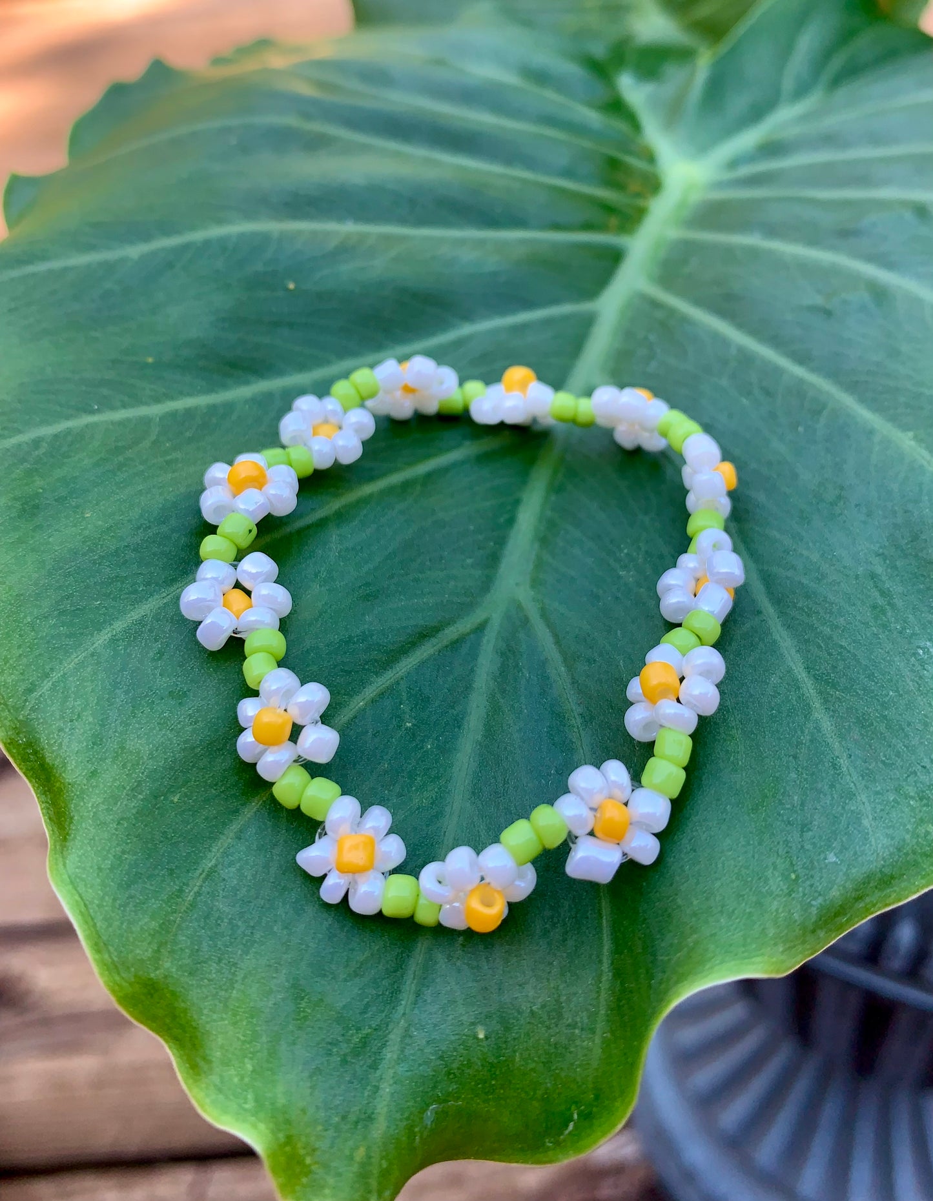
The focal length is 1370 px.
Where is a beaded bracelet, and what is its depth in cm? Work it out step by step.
Position in the image: (291, 705)
Endpoints: (334, 383), (580, 878)
Apparent span = sqrt((580 - 334)^2 + (878 - 383)^2) = 553 px
True span: about 5.5 cm
Depth = focal length * true span / apparent span = 1370 * 5.5 / 553 = 13.6 cm
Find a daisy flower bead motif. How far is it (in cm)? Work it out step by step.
Position in the image: (354, 854)
Endpoints: (354, 912), (356, 799)
Apparent span = sqrt((356 - 354)^2 + (912 - 799)^2) = 113 px
True span: about 1.0 cm
Depth = focal length * true span / apparent span = 1370 * 1.0 / 113 = 12.1 cm
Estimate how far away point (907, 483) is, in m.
0.14
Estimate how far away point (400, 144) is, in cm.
17.7
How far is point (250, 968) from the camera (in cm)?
12.4
